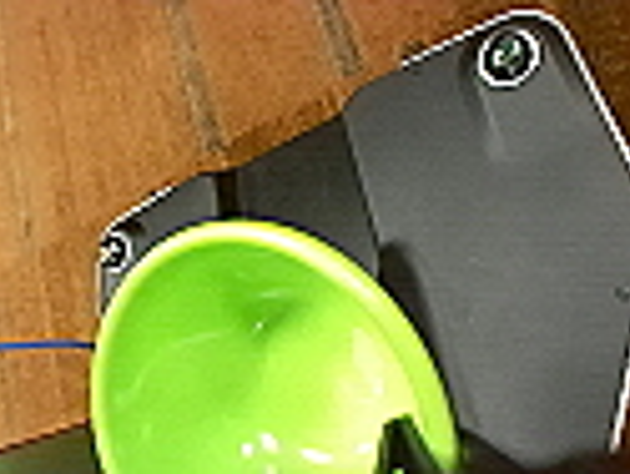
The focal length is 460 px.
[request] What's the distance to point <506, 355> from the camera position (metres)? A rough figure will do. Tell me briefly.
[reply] The distance between the lens and point <506, 355> is 0.38 metres.
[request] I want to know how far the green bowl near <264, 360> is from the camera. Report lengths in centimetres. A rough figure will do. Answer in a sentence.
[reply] From where the picture was taken, the green bowl near <264, 360> is about 16 centimetres away.
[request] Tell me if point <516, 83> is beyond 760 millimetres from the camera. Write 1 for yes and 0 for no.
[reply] 0
